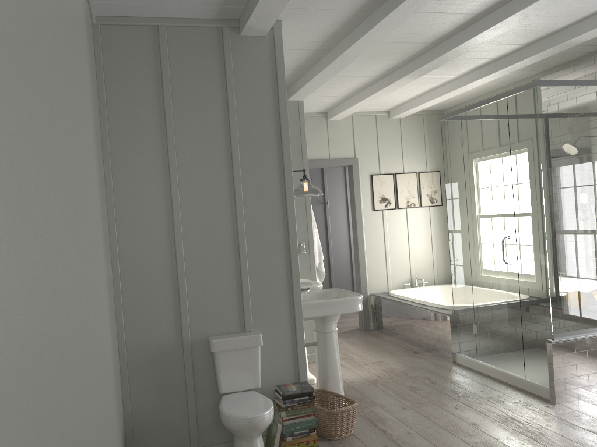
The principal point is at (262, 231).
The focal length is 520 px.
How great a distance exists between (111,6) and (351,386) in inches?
136

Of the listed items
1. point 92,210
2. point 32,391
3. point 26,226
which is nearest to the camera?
point 32,391

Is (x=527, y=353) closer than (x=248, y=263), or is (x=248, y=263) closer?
(x=248, y=263)

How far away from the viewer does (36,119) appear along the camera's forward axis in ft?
2.71

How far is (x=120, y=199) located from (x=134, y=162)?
247 millimetres

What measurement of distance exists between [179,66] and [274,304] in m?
1.62

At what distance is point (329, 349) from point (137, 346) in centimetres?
144

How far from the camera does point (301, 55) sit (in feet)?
13.5

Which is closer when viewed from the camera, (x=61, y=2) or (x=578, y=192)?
(x=61, y=2)

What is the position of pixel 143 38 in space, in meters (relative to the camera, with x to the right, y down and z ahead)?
(-0.73, -1.18, 3.15)

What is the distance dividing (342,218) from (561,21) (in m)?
4.44

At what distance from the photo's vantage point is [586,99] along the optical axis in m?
3.86

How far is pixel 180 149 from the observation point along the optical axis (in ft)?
10.5

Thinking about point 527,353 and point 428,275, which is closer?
point 527,353

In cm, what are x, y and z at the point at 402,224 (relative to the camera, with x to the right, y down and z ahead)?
(182, -9, 667)

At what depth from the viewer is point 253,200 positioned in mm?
3323

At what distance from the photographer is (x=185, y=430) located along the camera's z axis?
10.5ft

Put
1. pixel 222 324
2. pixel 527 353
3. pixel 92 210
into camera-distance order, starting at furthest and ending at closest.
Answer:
pixel 527 353 > pixel 222 324 > pixel 92 210

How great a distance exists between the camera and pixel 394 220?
665 centimetres

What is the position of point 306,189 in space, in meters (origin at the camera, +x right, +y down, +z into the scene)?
(0.29, -0.28, 3.44)

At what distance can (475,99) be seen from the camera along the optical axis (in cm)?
619

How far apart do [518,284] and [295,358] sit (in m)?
1.98

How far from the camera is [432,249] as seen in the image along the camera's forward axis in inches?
267
